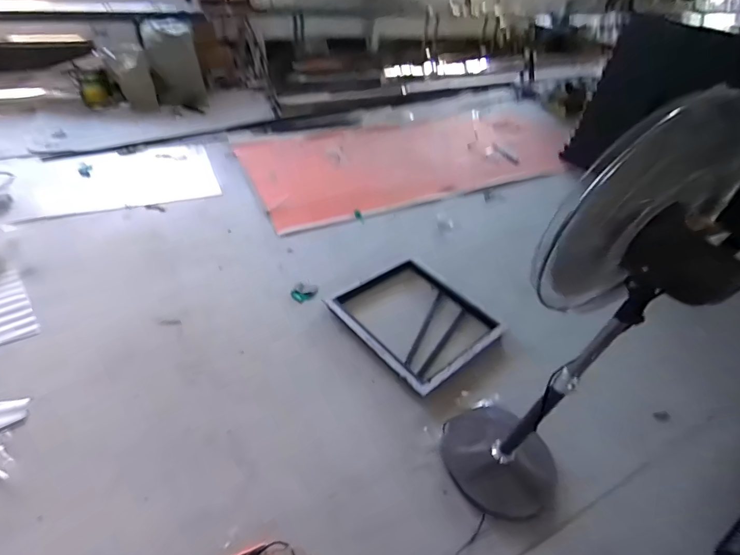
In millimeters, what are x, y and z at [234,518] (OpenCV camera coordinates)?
(-514, 914, 1351)

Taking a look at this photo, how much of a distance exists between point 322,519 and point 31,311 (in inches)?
71.08

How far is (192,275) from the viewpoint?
2169 mm

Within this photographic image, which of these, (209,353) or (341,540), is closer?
(341,540)

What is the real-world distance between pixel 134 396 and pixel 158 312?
1.792 feet

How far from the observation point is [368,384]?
166.7 cm

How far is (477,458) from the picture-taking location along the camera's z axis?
146.5 centimetres

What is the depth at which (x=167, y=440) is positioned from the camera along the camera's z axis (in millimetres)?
1395

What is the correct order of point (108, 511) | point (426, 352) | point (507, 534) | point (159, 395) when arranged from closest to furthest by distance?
point (108, 511) < point (507, 534) < point (159, 395) < point (426, 352)

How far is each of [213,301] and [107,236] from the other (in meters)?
0.983

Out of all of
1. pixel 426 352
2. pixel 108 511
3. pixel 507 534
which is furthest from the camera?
pixel 426 352

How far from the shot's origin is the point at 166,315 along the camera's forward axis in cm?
191.4

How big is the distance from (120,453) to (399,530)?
110.4cm

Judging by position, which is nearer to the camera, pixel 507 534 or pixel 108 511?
pixel 108 511

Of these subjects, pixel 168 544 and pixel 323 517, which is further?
pixel 323 517

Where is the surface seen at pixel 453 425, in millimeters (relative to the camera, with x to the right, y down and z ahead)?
(337, 613, 1543)

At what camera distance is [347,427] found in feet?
5.270

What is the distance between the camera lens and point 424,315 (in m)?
2.395

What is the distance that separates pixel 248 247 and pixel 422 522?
1.985 m

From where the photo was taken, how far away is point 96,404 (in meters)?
1.464

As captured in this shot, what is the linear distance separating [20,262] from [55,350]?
75.8 cm

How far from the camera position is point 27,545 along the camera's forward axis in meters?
1.045

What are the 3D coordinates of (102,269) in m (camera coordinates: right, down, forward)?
(-1.566, -0.037, 2.142)
